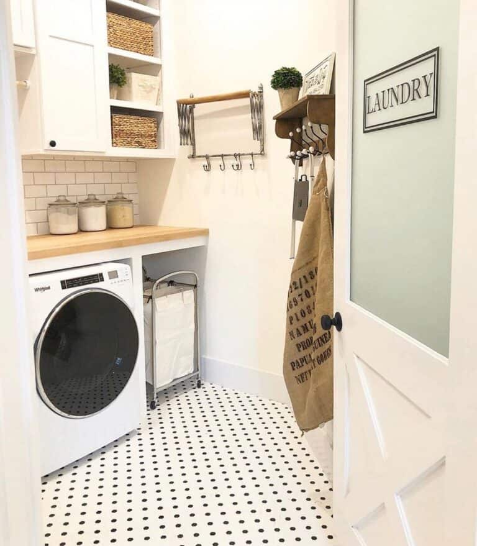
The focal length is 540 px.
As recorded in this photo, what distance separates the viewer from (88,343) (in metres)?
2.53

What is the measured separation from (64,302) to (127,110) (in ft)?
4.81

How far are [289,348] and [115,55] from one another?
6.54 ft

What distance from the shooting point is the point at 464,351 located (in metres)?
1.03

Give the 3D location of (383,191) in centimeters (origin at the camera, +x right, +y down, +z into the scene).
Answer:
(39, -22, 145)

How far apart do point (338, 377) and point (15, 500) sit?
3.42ft

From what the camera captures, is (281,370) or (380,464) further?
(281,370)

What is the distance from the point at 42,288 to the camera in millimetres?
2320

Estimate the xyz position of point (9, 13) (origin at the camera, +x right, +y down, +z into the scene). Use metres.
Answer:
(-0.54, -0.61, 1.27)

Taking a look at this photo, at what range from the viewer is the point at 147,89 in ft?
10.6

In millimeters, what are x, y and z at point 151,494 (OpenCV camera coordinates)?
(-371, 949, 2297)

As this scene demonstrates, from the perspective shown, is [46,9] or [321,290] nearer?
[321,290]

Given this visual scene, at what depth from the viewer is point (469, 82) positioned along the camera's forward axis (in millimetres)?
976

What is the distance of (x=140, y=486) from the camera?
2365 mm

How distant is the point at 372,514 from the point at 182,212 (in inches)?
92.1

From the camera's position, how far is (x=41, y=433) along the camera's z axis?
2.38m

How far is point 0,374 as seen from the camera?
1339 millimetres

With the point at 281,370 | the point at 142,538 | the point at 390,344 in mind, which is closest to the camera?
the point at 390,344

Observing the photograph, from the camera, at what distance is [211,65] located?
125 inches

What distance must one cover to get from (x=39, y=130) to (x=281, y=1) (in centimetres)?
144

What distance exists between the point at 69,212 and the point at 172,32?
4.25 feet

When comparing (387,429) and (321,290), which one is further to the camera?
(321,290)

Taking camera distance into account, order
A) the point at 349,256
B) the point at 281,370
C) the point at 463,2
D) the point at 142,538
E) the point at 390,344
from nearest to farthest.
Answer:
the point at 463,2, the point at 390,344, the point at 349,256, the point at 142,538, the point at 281,370
